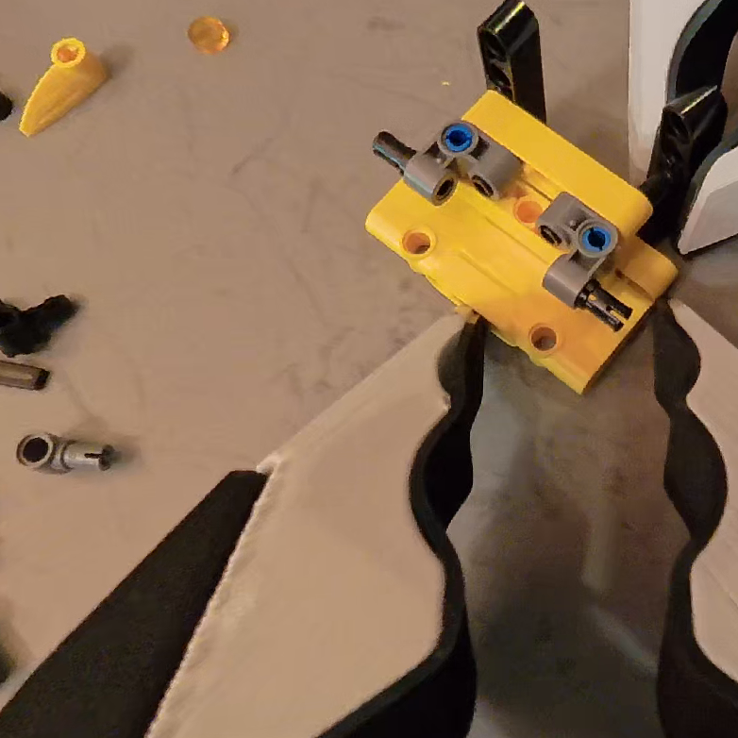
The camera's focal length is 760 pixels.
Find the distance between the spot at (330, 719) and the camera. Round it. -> approx. 7cm
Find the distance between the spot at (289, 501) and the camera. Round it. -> approx. 10cm
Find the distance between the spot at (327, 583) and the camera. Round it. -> approx. 8cm
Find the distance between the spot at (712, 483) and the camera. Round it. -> approx. 9cm
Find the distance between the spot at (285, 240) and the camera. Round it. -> approx. 17cm
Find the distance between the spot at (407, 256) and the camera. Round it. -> approx. 16cm
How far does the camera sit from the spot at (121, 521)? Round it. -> approx. 16cm
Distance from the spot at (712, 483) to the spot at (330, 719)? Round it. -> approx. 5cm
